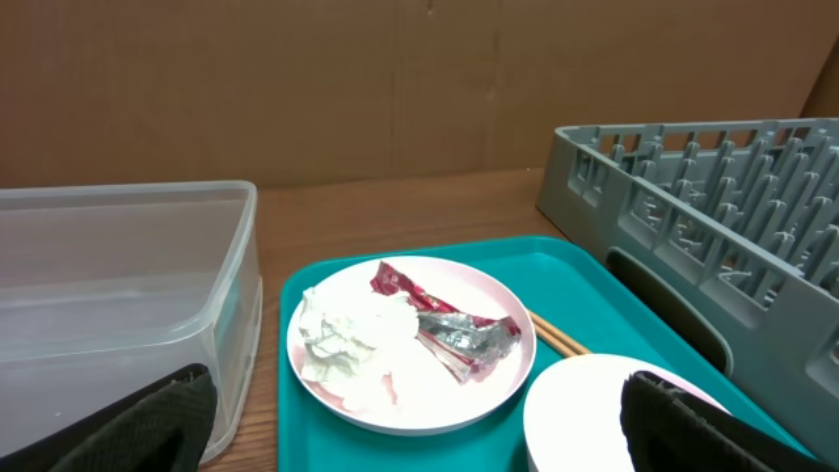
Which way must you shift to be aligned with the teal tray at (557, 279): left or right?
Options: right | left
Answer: right
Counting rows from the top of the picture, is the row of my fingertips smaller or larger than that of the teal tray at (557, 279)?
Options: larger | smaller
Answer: larger
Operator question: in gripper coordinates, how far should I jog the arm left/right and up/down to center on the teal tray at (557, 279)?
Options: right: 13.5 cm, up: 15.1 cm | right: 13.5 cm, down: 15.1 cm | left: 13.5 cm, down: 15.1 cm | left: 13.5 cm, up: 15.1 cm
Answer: right: 13.5 cm, down: 15.1 cm
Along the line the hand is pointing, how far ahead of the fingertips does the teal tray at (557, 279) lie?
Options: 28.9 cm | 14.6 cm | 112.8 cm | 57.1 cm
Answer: 28.9 cm
